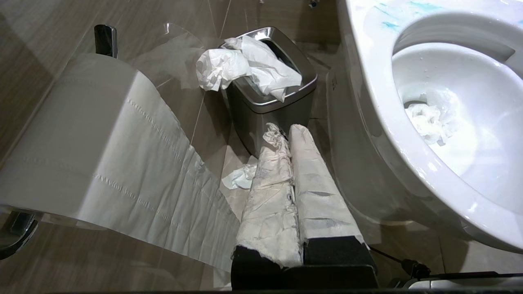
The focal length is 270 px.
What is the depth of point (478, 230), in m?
0.286
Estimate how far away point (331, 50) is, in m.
1.048
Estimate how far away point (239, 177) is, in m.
0.750
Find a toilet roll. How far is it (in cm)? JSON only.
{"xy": [104, 168], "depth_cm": 13.8}
